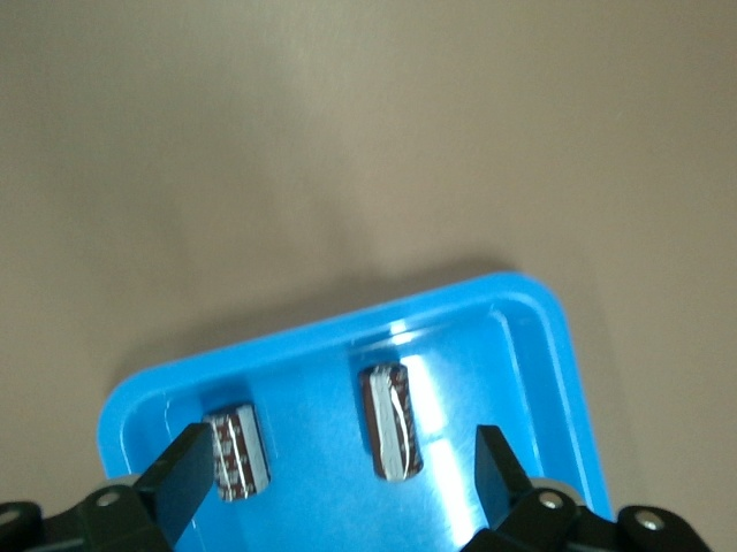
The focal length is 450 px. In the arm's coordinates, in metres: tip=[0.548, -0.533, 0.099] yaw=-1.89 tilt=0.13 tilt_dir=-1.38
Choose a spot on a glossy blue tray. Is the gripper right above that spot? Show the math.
Glossy blue tray: at (541, 346)
Where the gripper would land: (336, 379)
Offset right in the image ≈ 0.118 m
Offset up in the image ≈ 0.020 m
Image right, in the arm's axes = (cos(yaw), sin(yaw)) = (cos(-1.89), sin(-1.89)) = (-0.314, -0.949)
Image up, in the arm's axes = (-sin(yaw), cos(yaw)) = (0.949, -0.314)
Move = offset right · image right + offset up · image up = 0.118 · (-0.314, -0.949) + 0.020 · (0.949, -0.314) = (-0.018, -0.118) m
Target = tip + move = (0.548, -0.533) + (-0.018, -0.118) = (0.530, -0.651) m
Length of the move = √((-0.018)² + (-0.118)²) = 0.119 m
Lined up (within 0.02 m)? 0.119 ≥ 0.02, so no
